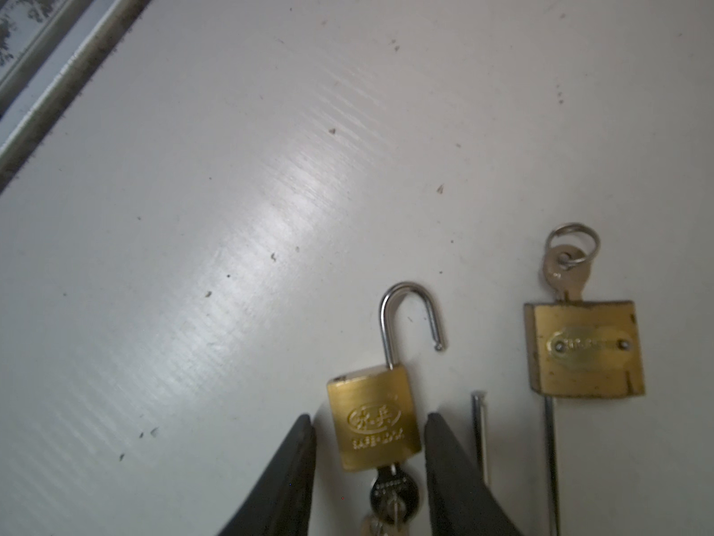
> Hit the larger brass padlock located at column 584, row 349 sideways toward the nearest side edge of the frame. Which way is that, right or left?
right
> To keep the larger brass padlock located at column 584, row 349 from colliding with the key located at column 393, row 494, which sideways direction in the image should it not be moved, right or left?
left
